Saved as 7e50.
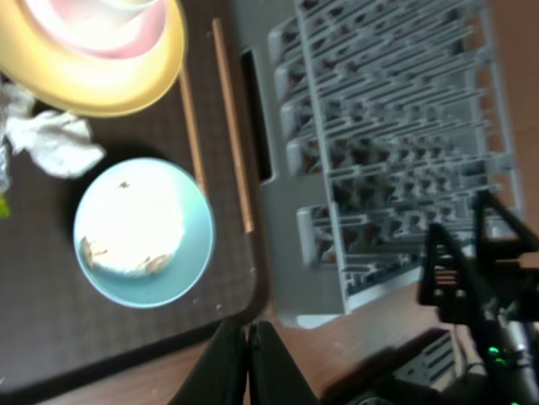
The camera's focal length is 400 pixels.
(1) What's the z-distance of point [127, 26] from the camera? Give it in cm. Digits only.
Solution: 31.9
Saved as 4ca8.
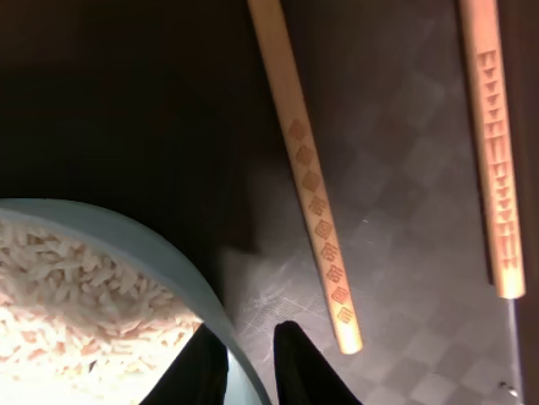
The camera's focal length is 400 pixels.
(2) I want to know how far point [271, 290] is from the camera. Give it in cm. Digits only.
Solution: 11.9
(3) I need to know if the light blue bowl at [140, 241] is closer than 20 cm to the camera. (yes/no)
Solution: Yes
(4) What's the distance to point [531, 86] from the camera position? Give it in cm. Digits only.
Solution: 10.5
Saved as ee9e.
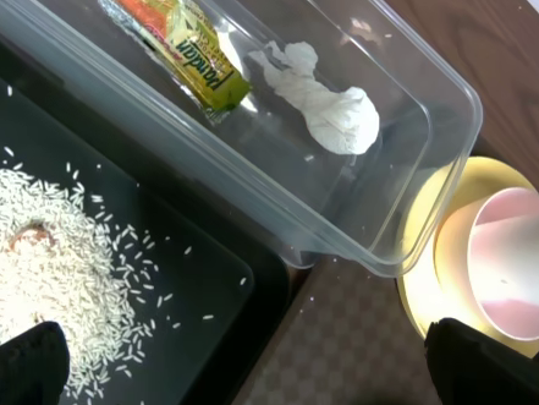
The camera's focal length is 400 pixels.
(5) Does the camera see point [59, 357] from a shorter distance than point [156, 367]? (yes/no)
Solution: Yes
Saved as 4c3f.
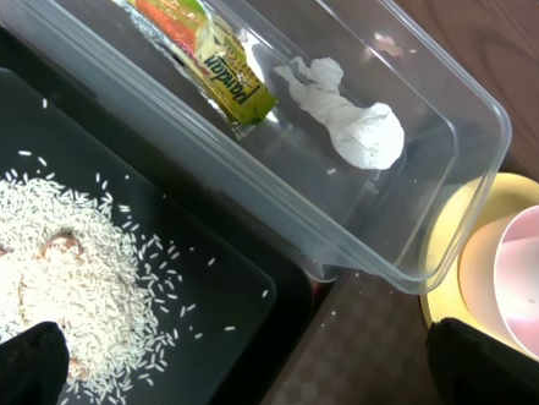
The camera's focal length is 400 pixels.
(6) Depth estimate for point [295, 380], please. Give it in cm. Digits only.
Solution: 29.0
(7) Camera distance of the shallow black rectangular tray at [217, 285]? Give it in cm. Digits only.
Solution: 27.8
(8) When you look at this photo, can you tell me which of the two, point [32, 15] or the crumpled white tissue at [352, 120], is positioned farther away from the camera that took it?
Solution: crumpled white tissue at [352, 120]
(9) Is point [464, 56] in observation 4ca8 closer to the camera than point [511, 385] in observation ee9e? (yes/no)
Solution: No
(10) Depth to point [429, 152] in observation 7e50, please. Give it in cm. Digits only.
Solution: 64.2
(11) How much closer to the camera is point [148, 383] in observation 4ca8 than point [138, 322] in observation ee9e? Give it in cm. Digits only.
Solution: 14.4
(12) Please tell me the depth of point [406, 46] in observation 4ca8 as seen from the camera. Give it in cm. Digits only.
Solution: 10.4
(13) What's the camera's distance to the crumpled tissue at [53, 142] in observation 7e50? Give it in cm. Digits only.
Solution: 29.4
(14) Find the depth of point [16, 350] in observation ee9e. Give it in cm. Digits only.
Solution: 7.3
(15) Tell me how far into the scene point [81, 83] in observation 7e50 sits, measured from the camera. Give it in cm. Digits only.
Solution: 33.2
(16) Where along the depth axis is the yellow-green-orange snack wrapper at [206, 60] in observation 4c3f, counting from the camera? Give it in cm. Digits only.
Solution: 27.7
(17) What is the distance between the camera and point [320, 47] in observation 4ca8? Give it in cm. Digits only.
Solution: 10.2
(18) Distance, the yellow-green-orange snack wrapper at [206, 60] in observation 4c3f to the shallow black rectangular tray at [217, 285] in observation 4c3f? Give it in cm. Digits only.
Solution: 15.9
